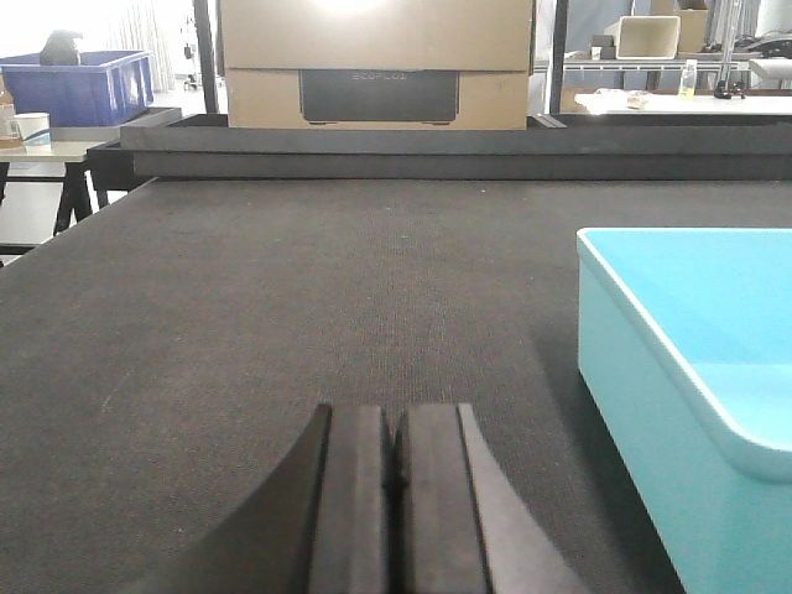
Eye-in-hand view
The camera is 0.23 m above the work surface.
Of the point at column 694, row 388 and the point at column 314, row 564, the point at column 314, row 564 is higher.
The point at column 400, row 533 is 0.17 m above the work surface.
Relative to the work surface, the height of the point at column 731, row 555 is 0.05 m.
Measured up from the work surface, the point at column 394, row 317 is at 0.00 m.
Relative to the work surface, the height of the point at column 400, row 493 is 0.17 m.
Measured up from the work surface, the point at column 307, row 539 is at 0.17 m.
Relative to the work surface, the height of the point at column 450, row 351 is 0.00 m.
